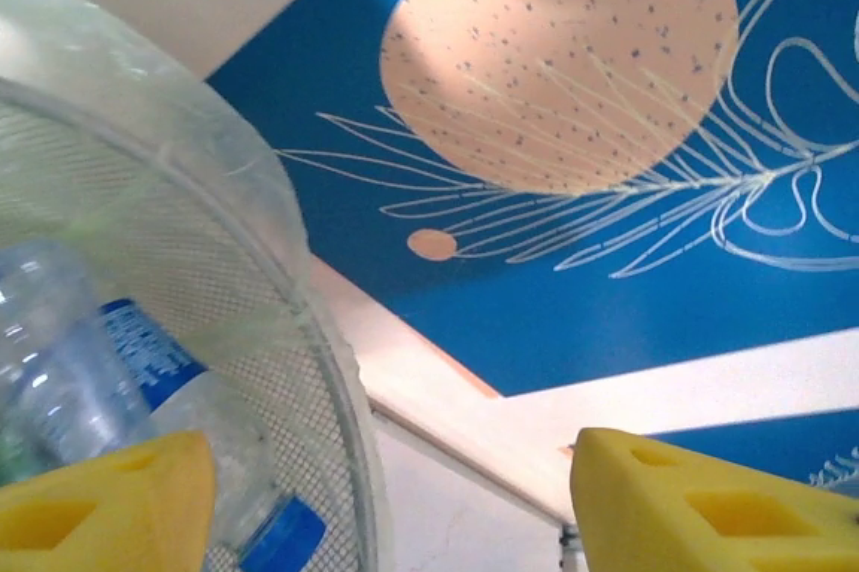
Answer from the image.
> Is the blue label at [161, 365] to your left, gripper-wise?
Yes
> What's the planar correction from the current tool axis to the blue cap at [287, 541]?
Left by 3.5 cm; down by 10.8 cm
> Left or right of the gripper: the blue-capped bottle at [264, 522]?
Left
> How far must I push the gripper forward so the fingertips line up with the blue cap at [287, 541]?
Roughly 6.7 cm
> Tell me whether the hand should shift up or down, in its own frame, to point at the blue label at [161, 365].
Down
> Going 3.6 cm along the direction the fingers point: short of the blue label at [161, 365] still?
Yes
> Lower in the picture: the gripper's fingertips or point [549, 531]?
Point [549, 531]
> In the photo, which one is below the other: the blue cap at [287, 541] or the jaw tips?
The blue cap at [287, 541]
